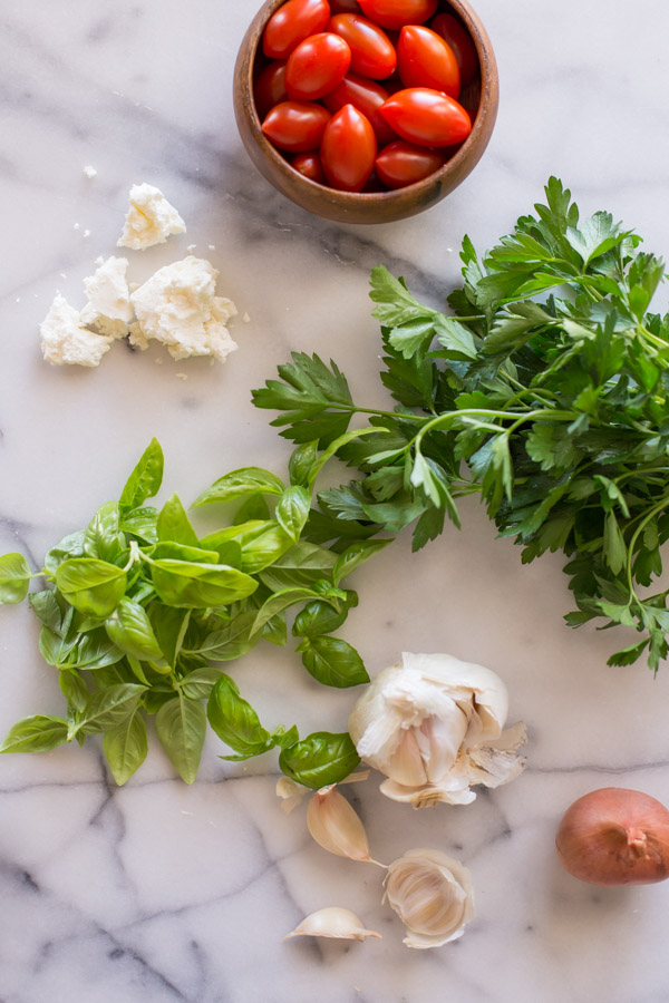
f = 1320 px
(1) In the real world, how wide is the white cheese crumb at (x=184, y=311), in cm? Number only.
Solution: 3.5
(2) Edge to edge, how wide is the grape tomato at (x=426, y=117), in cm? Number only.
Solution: 1.7
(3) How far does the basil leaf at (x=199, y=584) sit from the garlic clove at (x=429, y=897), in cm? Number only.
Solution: 13.2
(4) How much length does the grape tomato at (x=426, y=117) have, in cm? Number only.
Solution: 2.8
